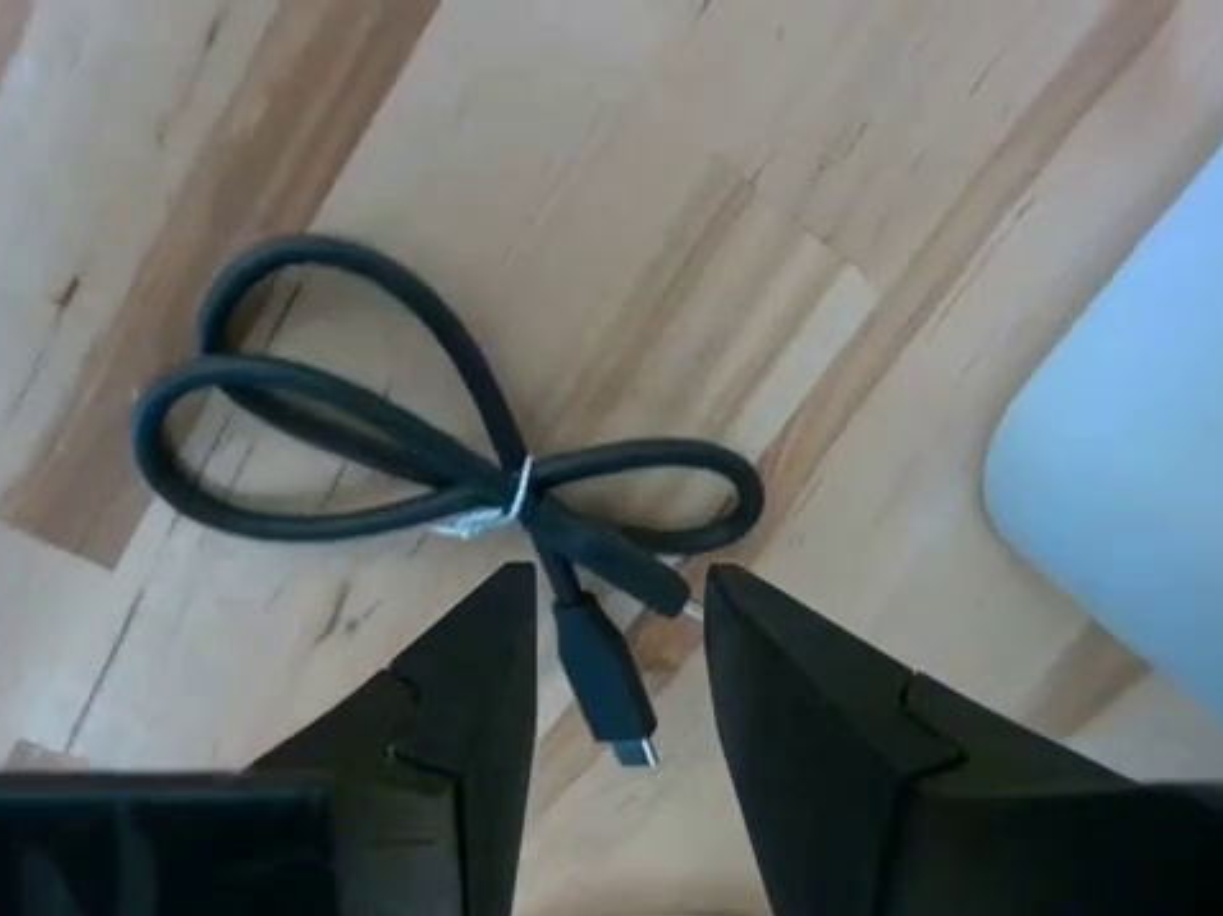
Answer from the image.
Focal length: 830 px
A gripper closing on the plug needs an opening of about 1.2 centimeters.
The plug lies at roughly 15.2 centimeters from the camera.
